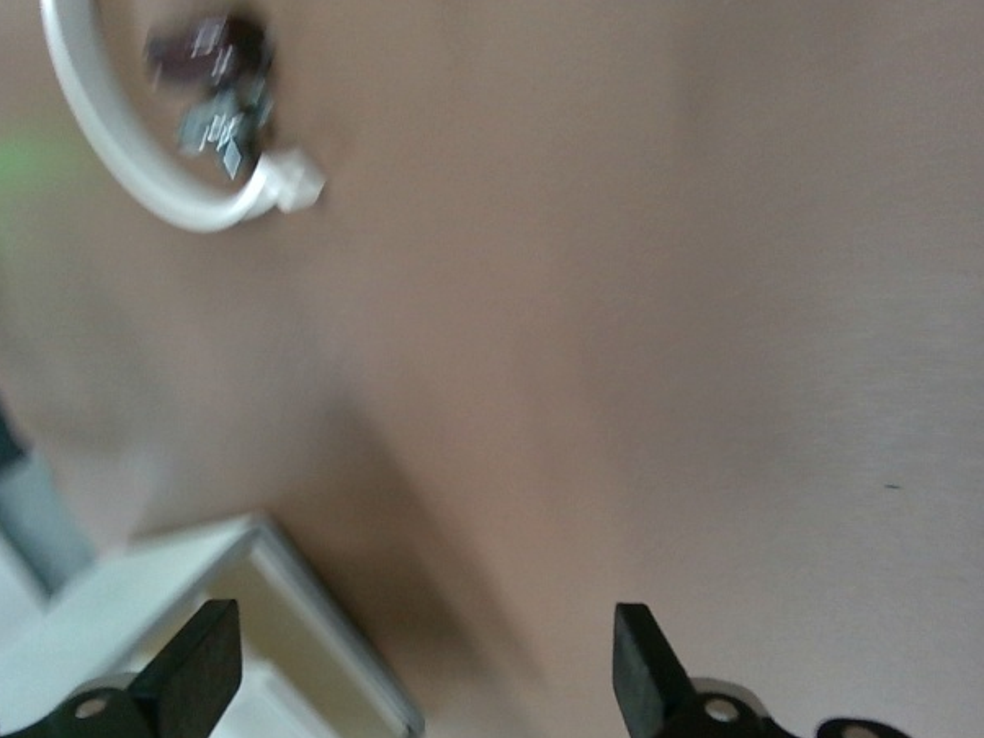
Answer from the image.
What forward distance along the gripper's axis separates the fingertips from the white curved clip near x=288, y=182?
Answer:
I'd say 0.167 metres.
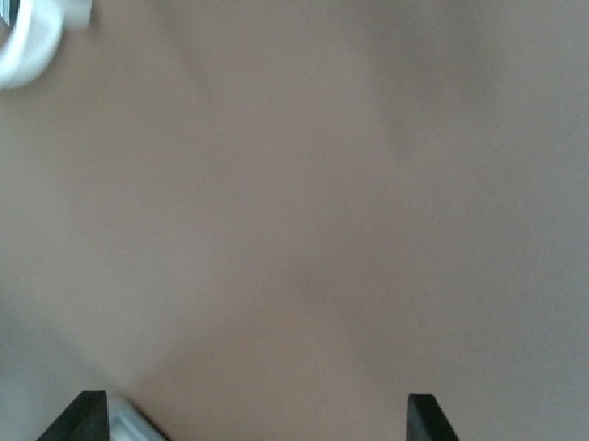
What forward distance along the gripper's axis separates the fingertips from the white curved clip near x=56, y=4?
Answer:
I'd say 0.106 metres.
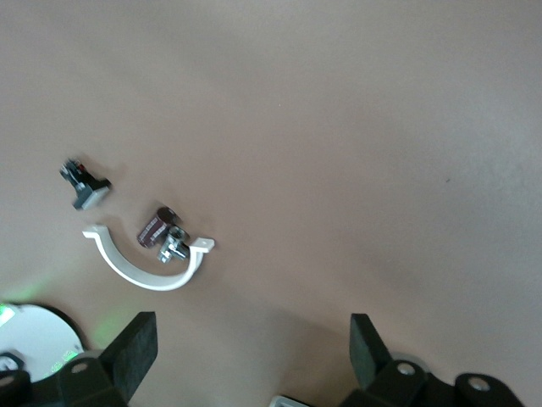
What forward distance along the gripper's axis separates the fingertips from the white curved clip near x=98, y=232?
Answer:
I'd say 0.314 metres.
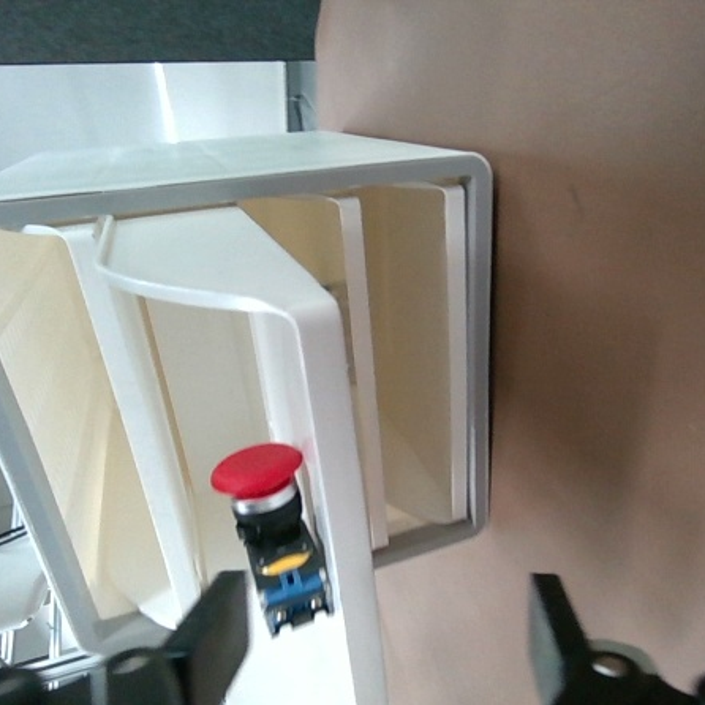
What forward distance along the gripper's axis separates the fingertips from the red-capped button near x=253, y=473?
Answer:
I'd say 0.099 metres.
